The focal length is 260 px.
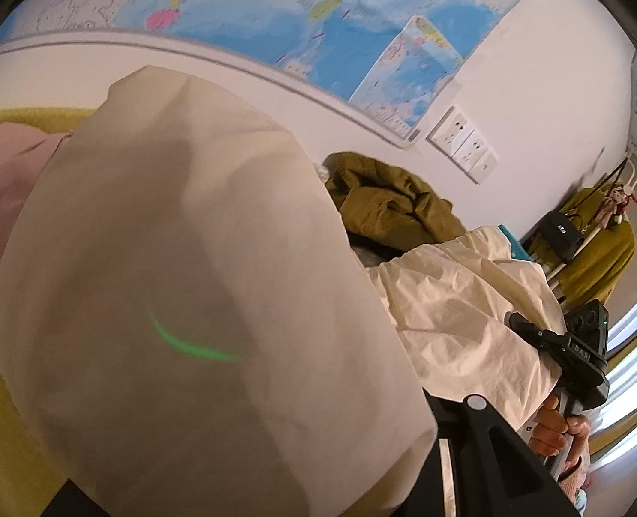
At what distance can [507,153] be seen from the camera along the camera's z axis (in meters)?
0.496

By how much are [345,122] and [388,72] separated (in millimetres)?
106

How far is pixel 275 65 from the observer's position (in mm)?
263

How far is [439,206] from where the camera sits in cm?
42.5

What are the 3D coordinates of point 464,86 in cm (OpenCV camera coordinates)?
(25.9, -30.7, 33.7)

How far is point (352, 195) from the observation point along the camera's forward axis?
37.9 centimetres

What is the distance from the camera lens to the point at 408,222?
0.401 m

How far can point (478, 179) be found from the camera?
0.548 metres

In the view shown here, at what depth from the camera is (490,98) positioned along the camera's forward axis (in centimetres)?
36.0

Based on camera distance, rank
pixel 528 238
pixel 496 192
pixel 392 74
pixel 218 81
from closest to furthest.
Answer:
pixel 218 81 → pixel 392 74 → pixel 496 192 → pixel 528 238

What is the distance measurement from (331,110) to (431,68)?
7.20 inches

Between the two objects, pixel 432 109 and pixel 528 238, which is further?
pixel 528 238

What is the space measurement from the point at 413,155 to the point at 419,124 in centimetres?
6.9

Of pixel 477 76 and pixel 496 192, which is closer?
pixel 477 76

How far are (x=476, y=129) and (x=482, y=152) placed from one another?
3.01 inches

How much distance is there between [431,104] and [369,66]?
138mm

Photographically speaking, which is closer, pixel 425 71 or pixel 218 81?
pixel 218 81

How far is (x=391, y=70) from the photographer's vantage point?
300 mm

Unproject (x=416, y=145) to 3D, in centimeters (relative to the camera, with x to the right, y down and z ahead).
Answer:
(18.1, -20.9, 42.9)

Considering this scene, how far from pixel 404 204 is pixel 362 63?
23.0cm

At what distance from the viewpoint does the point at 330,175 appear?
0.418 metres

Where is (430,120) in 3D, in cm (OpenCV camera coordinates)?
(19.9, -24.5, 38.8)

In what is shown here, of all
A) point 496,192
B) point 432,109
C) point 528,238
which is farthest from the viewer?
point 528,238
